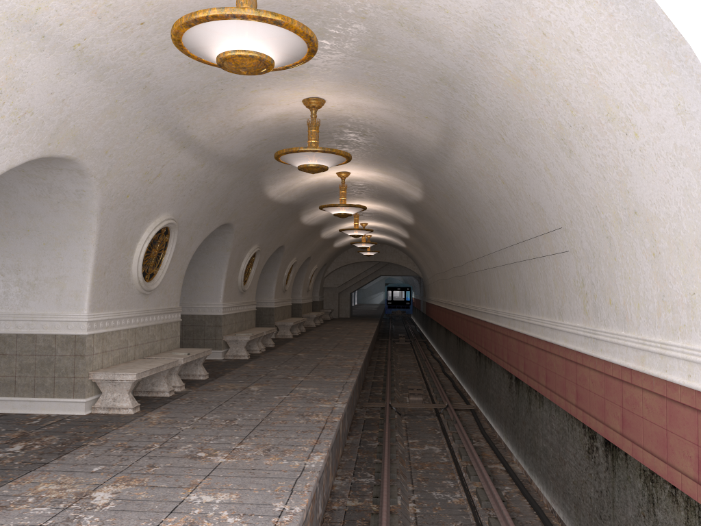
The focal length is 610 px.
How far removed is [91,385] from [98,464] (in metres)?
2.50

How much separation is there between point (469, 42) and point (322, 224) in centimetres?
1518

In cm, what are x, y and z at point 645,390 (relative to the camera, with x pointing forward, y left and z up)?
(442, -215, -93)

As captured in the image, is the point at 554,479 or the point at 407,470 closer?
the point at 554,479

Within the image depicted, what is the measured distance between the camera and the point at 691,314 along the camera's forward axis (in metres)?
3.70

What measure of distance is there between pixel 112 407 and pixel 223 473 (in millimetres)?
3038

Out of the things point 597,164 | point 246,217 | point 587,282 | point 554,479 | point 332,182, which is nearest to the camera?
point 597,164

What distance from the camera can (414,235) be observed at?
20.7 m

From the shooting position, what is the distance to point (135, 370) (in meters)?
7.68

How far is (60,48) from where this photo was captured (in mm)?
4823

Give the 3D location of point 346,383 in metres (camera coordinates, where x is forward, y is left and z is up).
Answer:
(10.04, 0.06, -2.00)

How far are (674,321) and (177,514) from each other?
11.7 feet

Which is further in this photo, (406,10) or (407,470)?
(407,470)

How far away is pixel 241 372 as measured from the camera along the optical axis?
1134cm

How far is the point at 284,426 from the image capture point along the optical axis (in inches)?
271

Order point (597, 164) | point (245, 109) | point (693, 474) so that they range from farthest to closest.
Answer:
point (245, 109) → point (597, 164) → point (693, 474)

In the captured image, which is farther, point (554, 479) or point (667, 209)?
point (554, 479)

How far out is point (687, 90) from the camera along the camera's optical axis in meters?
3.06

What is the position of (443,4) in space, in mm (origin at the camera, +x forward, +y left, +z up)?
(4505, -693, 1918)

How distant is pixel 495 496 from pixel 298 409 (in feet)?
8.63

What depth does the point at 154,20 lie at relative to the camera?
5107mm

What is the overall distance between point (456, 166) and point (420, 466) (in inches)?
180

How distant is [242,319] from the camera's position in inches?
603
